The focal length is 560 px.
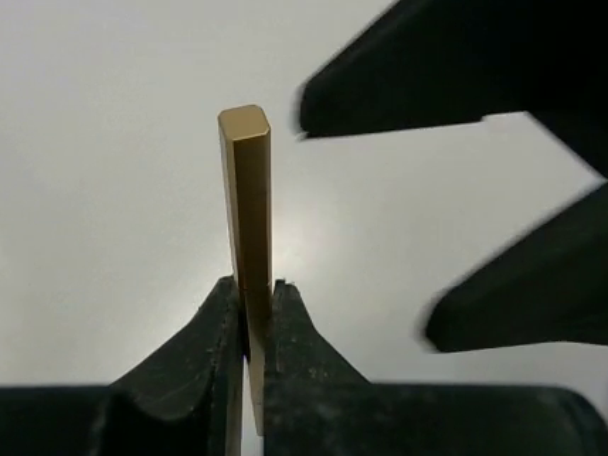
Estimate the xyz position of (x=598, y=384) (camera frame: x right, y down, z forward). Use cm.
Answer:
(23.0, 12.3, 43.9)

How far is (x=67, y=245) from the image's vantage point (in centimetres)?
36.6

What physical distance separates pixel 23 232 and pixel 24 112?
3.73 inches

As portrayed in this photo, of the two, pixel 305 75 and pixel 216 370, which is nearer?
pixel 216 370

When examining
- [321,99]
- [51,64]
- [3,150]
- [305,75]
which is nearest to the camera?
[321,99]

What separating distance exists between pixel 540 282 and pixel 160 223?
1.081 feet

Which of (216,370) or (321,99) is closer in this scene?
(216,370)

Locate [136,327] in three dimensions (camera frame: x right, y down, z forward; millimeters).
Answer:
(-109, 65, 358)

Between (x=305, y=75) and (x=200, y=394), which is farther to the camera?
(x=305, y=75)

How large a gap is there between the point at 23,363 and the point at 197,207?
0.153 metres

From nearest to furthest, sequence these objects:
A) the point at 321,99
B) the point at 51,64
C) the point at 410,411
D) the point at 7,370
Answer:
1. the point at 410,411
2. the point at 321,99
3. the point at 7,370
4. the point at 51,64

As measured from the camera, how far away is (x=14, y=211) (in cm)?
36.5

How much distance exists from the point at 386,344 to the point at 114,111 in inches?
10.49

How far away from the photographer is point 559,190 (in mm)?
508

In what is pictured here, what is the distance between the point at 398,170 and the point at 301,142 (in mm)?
86

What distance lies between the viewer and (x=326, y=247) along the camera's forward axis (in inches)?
16.55

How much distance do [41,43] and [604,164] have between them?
41.0cm

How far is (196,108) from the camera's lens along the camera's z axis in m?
0.437

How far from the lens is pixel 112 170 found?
39.6 centimetres

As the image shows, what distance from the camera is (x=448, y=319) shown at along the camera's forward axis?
0.096 meters

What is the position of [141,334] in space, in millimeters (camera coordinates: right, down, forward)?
(-106, 69, 357)

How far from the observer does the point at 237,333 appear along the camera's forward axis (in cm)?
11.2

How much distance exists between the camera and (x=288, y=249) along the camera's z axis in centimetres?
41.0
